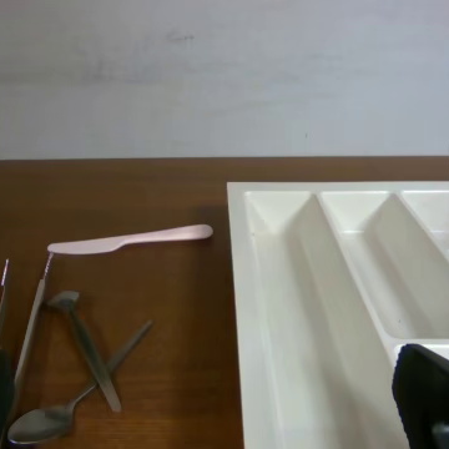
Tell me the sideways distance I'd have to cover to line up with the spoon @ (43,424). 105mm left
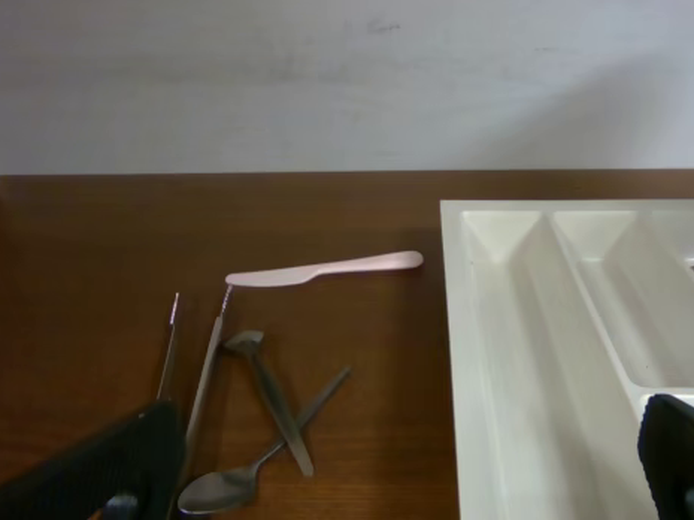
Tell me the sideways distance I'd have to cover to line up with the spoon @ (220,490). 105mm left
